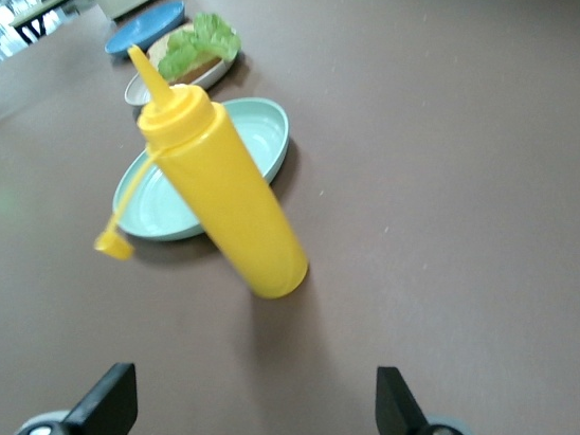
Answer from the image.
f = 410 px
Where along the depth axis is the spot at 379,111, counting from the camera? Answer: 40cm
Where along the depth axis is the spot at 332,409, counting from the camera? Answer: 22cm
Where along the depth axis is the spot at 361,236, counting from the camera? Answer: 30cm
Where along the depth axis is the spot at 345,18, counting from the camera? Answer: 57cm
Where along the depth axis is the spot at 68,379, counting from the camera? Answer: 31cm
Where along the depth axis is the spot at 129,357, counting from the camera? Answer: 31cm
